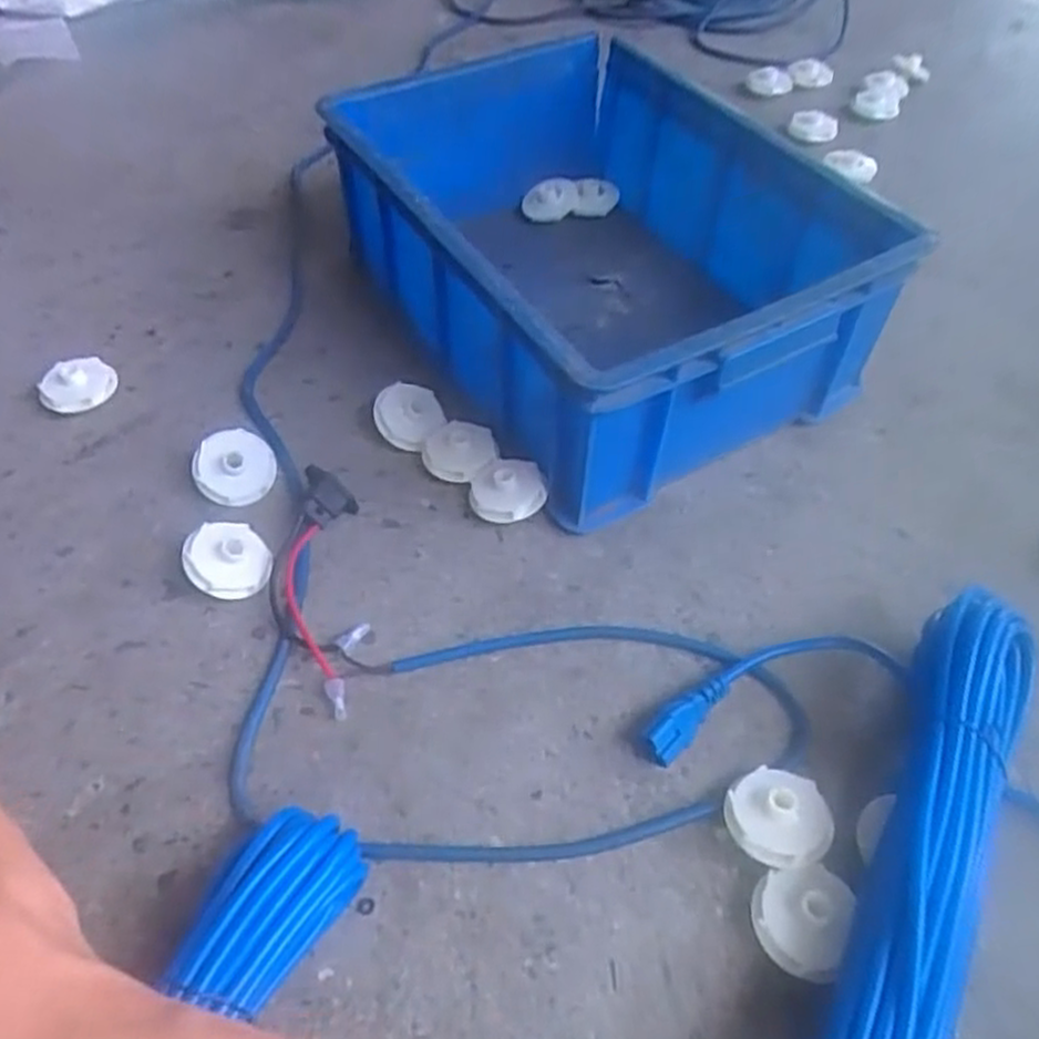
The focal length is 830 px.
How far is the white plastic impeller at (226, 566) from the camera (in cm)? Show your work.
Opposite edges: (180, 559), (273, 559)
True span ≈ 5.9 cm
Span in the image = 273 − 180 = 93 px
Distance from the camera = focal length × true span / span in the image = 830 × 5.9 / 93 = 52.7 cm
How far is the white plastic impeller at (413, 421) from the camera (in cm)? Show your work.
Opposite edges: (380, 390), (430, 434)
True span ≈ 5.0 cm
Span in the image = √((430 − 380)² + (434 − 390)²) = 67 px
Distance from the camera = focal length × true span / span in the image = 830 × 5.0 / 67 = 61.9 cm
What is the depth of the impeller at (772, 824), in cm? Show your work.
Opposite edges: (724, 820), (833, 820)
True span ≈ 5.8 cm
Span in the image = 833 − 724 = 109 px
Distance from the camera = focal length × true span / span in the image = 830 × 5.8 / 109 = 44.2 cm
